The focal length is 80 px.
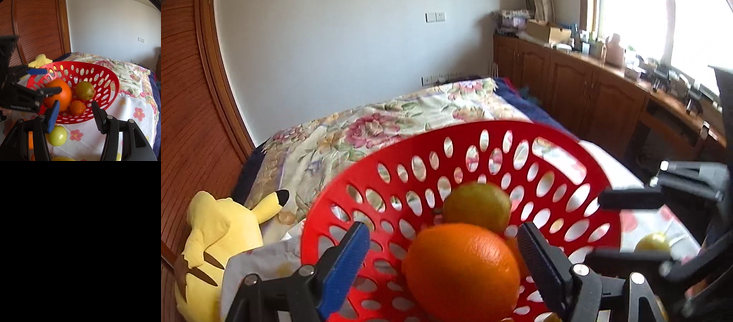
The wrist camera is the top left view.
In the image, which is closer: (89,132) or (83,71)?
(89,132)

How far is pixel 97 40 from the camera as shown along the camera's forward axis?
170.9 cm

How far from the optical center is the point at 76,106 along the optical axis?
183 millimetres

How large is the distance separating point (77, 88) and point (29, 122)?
0.591 ft

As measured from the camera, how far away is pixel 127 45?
140.5 cm

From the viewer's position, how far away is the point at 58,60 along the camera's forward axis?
1055 mm

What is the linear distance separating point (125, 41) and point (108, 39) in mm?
428

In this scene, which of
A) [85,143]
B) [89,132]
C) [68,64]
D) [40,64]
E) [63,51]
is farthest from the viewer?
[63,51]

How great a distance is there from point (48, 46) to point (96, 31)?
50.80 inches

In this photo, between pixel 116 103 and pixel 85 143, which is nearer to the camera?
pixel 85 143

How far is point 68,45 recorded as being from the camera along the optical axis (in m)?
2.07

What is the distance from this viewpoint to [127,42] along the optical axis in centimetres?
136.7

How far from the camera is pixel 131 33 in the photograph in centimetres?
117.8

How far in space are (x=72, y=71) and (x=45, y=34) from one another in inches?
34.73

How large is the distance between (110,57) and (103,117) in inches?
78.92

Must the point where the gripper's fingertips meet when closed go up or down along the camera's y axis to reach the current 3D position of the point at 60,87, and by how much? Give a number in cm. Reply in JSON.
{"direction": "up", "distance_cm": 2.4}

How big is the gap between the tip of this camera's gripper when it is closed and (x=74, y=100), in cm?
12.4

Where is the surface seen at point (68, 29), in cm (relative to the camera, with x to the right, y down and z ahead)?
(-32.0, -144.7, 179.6)

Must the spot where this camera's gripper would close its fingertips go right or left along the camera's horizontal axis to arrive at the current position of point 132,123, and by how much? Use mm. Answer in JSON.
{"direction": "right", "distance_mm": 62}

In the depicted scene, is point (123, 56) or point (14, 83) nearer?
point (14, 83)

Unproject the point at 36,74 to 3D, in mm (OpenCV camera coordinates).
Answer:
(-121, -18, 184)

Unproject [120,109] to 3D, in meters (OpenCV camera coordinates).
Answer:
(0.127, 0.091, 0.206)

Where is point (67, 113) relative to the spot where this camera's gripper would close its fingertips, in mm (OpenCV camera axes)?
(-28, 53, 69)

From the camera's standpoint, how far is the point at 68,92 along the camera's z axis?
0.19 m

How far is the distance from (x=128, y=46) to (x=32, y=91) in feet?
6.44

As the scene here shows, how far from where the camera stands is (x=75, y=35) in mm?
1866

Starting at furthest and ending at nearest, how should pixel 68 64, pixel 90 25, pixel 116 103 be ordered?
pixel 90 25 > pixel 68 64 > pixel 116 103
